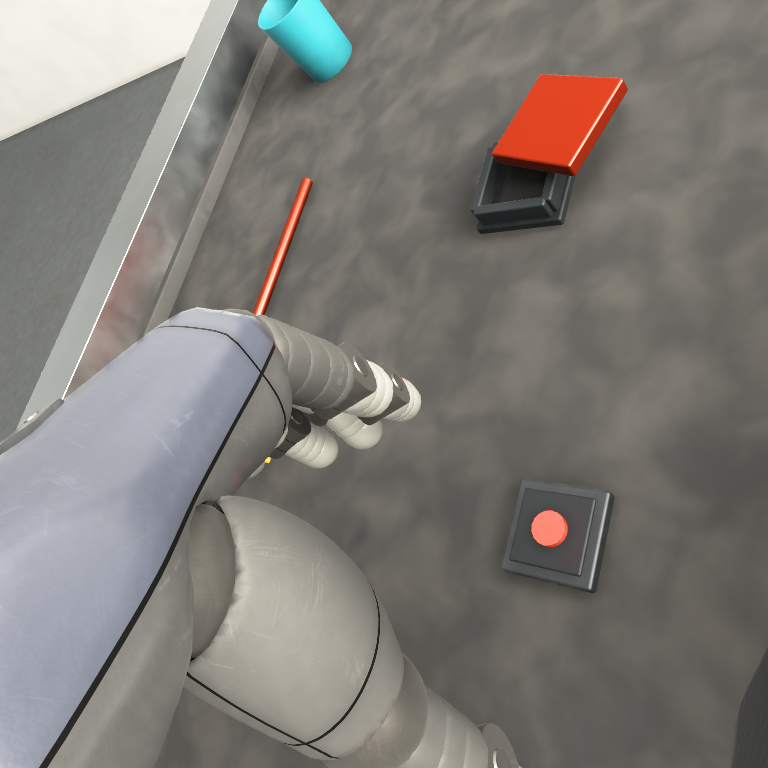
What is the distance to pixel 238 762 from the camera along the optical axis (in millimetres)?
469

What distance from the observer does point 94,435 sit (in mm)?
94

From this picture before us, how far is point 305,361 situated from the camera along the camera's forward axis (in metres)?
0.156

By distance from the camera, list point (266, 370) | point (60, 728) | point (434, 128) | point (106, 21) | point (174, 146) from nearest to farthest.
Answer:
point (60, 728)
point (266, 370)
point (434, 128)
point (174, 146)
point (106, 21)

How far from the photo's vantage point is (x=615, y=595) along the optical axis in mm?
367

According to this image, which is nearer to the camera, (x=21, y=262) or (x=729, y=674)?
(x=729, y=674)

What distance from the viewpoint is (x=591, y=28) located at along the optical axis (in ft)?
1.800

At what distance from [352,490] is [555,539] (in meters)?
0.172

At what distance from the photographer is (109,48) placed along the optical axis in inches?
138.92

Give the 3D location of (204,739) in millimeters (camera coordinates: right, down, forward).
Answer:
(-129, 256, 494)

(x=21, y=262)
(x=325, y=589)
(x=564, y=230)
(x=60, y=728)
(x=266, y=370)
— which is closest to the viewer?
(x=60, y=728)

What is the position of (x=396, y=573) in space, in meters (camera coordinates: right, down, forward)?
(0.008, 0.125, 0.454)

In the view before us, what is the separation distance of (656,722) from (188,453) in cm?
32.2

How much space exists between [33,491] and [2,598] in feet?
0.048

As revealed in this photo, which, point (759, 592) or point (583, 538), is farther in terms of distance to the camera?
point (583, 538)

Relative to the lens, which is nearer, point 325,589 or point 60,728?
point 60,728

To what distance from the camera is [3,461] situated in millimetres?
88

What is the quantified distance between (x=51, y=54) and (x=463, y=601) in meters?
4.247

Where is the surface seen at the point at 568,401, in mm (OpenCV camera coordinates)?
(115, 11, 429)

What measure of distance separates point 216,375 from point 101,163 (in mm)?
3855

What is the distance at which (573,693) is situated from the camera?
360 mm

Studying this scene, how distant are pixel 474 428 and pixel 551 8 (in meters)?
0.382

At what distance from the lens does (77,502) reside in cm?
8.1
